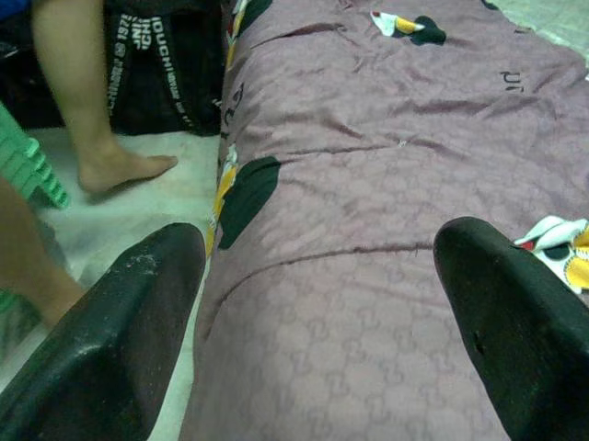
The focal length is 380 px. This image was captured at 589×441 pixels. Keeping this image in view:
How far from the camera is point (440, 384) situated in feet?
0.69

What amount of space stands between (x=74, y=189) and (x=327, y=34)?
2.258ft

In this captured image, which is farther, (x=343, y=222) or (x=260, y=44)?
(x=260, y=44)

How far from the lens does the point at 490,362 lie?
75mm

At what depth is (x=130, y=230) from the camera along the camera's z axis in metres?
0.82

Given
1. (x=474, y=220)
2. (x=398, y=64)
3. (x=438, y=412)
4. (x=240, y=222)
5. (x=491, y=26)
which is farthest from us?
(x=491, y=26)

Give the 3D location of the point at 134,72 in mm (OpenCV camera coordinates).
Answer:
(-398, -365, 918)

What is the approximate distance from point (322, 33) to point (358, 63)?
0.346 ft

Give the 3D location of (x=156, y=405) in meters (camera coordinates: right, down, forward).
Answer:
(-0.027, 0.037, 0.074)

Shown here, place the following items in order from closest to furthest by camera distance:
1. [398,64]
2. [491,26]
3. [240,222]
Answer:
[240,222], [398,64], [491,26]

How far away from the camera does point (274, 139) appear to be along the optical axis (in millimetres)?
396

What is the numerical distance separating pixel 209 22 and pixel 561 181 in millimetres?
866

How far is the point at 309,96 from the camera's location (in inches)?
17.35

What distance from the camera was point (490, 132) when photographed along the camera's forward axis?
0.41m

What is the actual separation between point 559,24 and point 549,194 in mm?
661

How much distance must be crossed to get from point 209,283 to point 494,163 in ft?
1.01

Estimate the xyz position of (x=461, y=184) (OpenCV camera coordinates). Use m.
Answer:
(0.151, -0.033, 0.340)

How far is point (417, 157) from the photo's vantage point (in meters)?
0.36

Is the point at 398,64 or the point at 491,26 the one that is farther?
the point at 491,26

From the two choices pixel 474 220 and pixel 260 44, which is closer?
pixel 474 220

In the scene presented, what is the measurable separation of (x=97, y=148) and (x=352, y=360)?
74.8 centimetres

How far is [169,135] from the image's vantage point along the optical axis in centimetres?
104.0

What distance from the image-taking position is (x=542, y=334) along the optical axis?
5.9cm
